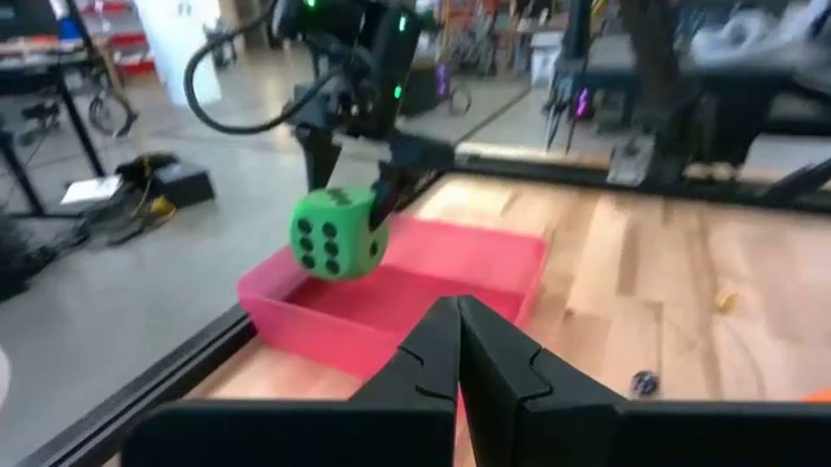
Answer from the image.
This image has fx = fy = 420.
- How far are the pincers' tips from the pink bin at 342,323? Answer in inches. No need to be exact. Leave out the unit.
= 10
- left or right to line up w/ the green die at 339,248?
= left
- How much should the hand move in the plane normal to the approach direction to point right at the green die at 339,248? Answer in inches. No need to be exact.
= left 3, down 4
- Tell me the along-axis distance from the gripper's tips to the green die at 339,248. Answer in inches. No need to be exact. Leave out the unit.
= 11
